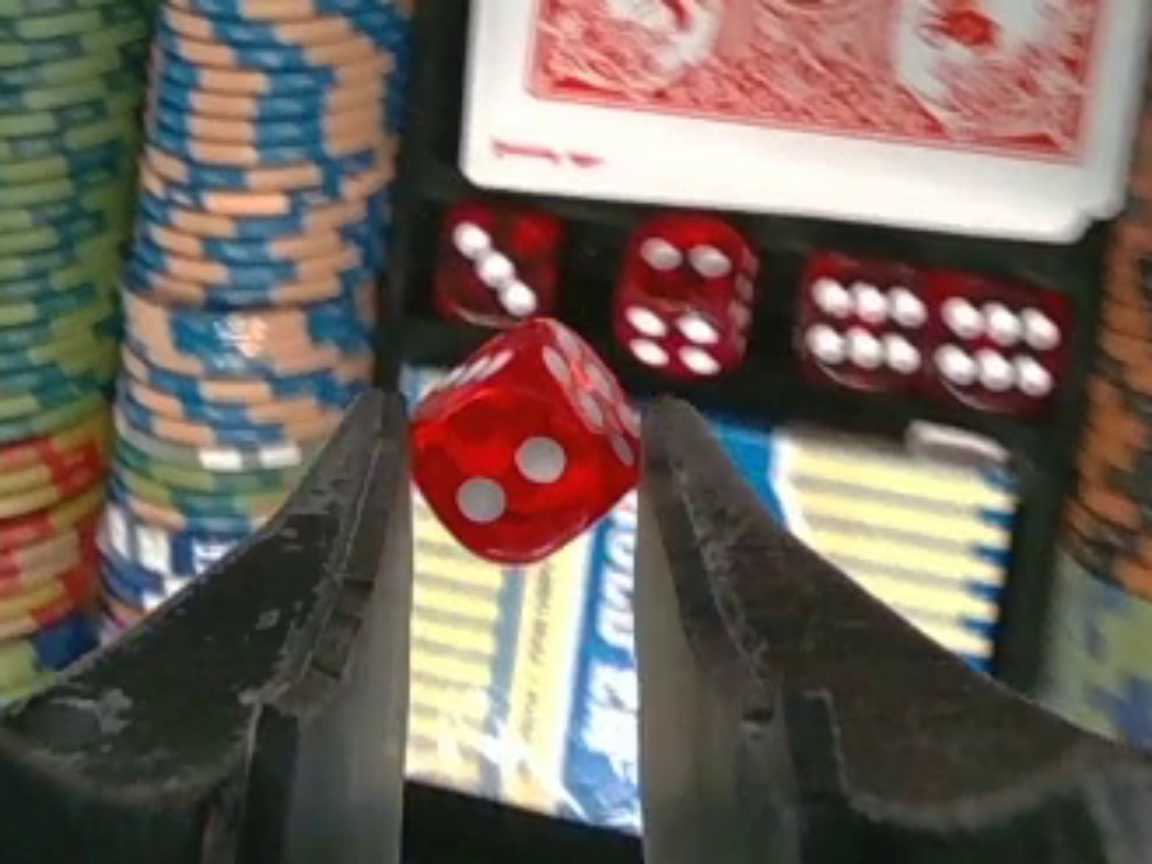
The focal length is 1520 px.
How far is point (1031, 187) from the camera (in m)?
0.20
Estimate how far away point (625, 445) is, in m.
0.14
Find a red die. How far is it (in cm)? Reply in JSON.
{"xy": [519, 425], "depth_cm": 14.1}
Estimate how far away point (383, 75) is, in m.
0.23
